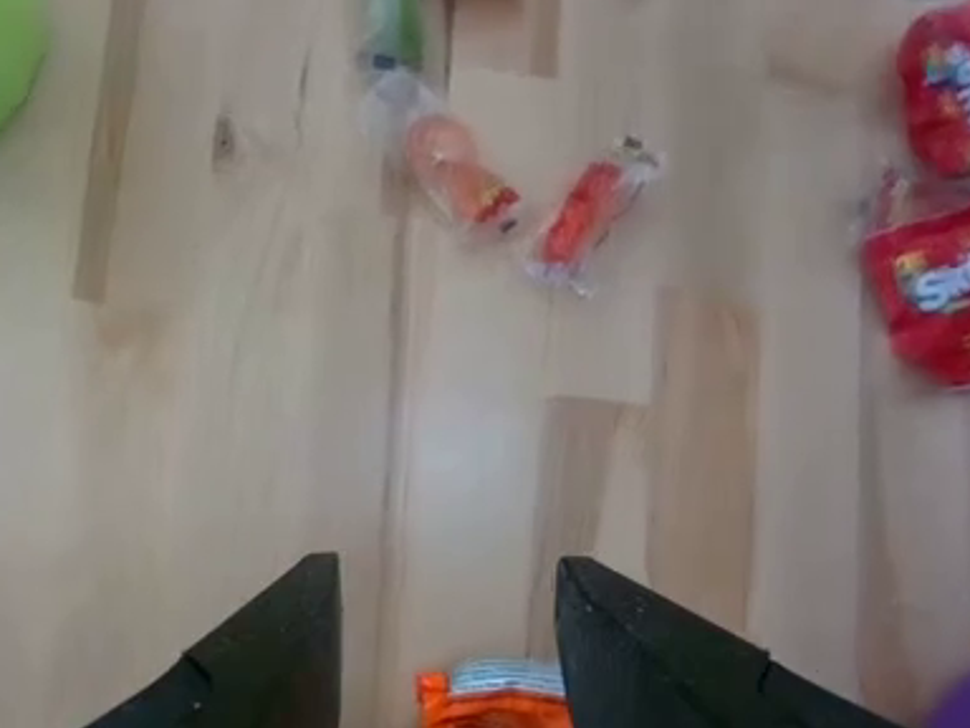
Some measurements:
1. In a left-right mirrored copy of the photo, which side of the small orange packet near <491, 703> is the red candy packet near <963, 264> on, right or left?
left
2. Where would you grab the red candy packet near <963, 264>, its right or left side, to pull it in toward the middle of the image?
left
